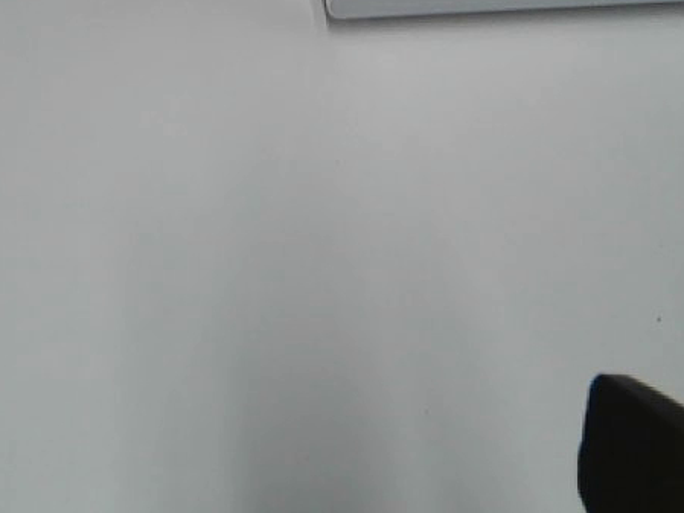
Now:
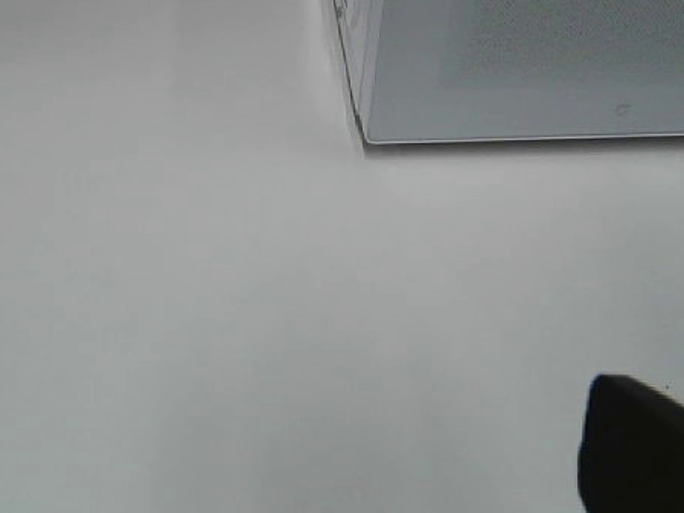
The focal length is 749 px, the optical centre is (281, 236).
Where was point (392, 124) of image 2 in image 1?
out of view
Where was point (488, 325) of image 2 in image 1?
[470, 251]
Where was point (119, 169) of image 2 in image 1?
[31, 57]
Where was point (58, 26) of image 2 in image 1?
out of view
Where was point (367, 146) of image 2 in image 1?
[332, 21]
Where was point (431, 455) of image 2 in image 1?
[406, 414]
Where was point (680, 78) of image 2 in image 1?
out of view
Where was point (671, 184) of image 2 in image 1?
[682, 62]
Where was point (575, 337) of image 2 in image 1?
[566, 262]
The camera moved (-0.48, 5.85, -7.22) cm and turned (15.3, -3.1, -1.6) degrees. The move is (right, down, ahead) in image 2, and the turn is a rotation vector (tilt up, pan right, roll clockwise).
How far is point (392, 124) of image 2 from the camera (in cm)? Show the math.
Match in image 1: out of view, so can't triangulate
Depth ≈ 50.2 cm
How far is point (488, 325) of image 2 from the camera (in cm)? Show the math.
Match in image 1: (470, 251)
Lens distortion: small
With the camera's turn undone = (470, 251) rotated by (-15.3, 3.1, 1.6) degrees = (520, 465)
Disparity in y = 465 - 325 = 140 px
Pixels from centre = 465 - 236 = 229 px
Depth = (focal length * move down - pixels from centre * move ahead) / disparity = (749 * 5.85 - 229 * (-7.22)) / 140 = (4381.65 - (-1653.38)) / 140 = 6035.03 / 140 = 43.1 cm
